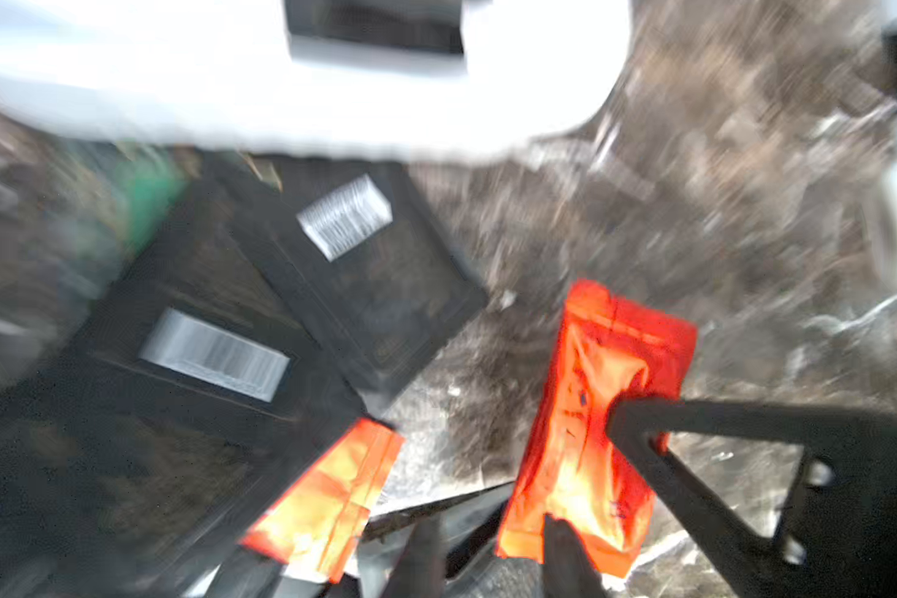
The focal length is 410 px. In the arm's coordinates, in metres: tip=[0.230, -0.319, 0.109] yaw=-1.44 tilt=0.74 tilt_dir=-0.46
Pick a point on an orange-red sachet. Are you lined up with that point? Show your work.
Orange-red sachet: pixel (309, 530)
Going straight down, the gripper lands at: (403, 457)
Error right in the image ≈ -0.035 m
Error up in the image ≈ -0.021 m
Image right, in the arm's axes = (cos(yaw), sin(yaw)) = (cos(-1.44), sin(-1.44)) = (0.130, -0.991)
Image up, in the arm's axes = (-sin(yaw), cos(yaw)) = (0.991, 0.130)
Move = error right × image right + error up × image up = -0.035 × (0.130, -0.991) + (-0.021) × (0.991, 0.130) = (-0.025, 0.032) m
Goal = tip + move = (0.230, -0.319) + (-0.025, 0.032) = (0.205, -0.287) m
Length of the move = √((-0.025)² + 0.032²) = 0.041 m
Lined up (within 0.02 m)? 0.041 ≥ 0.02, so no
